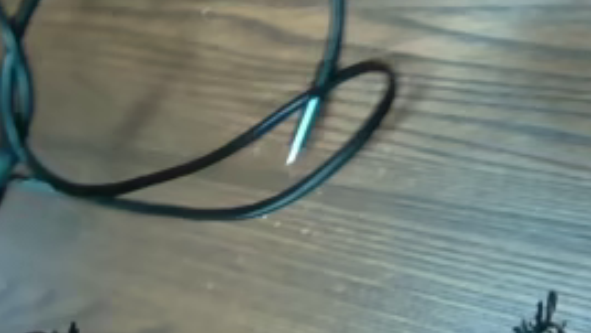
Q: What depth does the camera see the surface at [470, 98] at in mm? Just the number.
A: 267
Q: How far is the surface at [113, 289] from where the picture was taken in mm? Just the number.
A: 382
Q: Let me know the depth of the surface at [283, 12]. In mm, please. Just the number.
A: 294
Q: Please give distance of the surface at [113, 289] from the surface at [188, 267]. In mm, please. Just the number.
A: 54
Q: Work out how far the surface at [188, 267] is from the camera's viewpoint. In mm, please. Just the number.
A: 354
